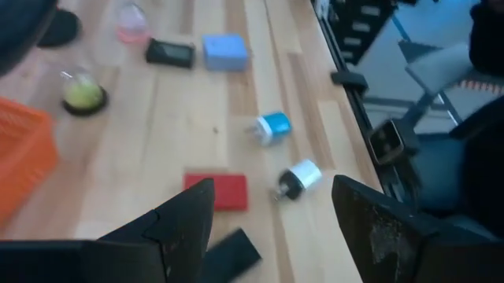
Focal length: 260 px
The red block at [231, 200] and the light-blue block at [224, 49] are 21.1 centimeters apart.
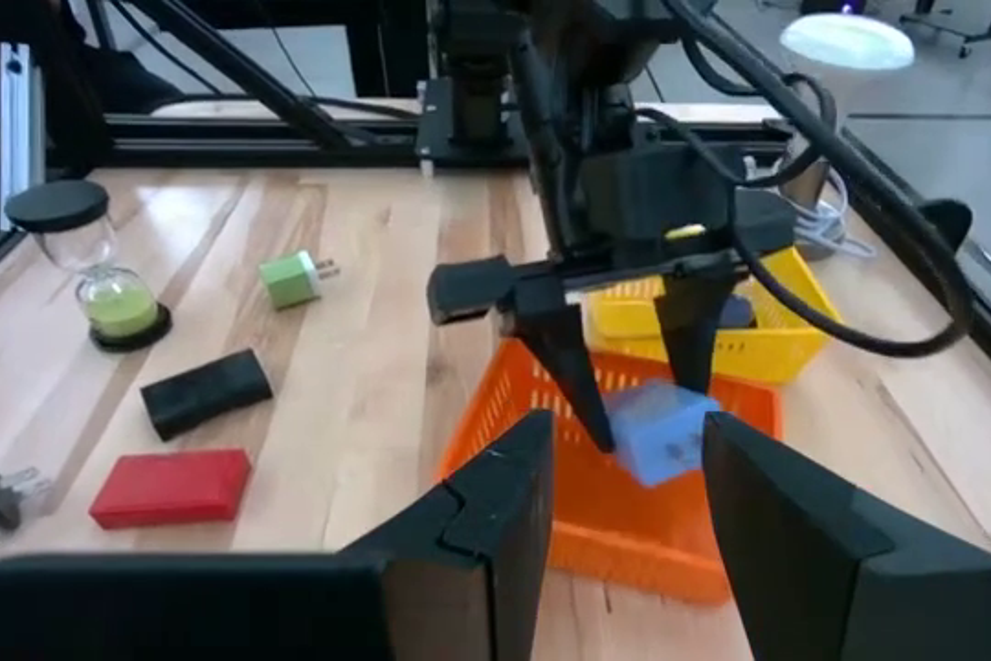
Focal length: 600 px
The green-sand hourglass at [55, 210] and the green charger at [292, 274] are 12.9 centimeters apart.
